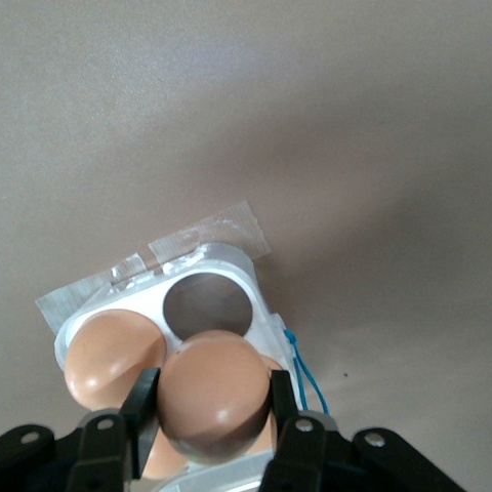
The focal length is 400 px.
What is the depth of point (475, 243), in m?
0.205
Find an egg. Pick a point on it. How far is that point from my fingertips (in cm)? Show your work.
Where the fingertips would meet: pixel (217, 392), depth ≈ 16.4 cm
Egg: pixel (214, 381), depth ≈ 14.0 cm
Forward = object depth - fingertip depth = 14.0 - 16.4 = -2.4 cm
Right of the fingertips ≈ 0.1 cm
Down from the fingertips ≈ -1.2 cm
Straight-line distance = √(forward² + right² + down²) = √((-2.4)² + 0.1² + (-1.2)²) = 2.7 cm
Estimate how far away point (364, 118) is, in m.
0.188
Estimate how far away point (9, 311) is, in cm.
22.8
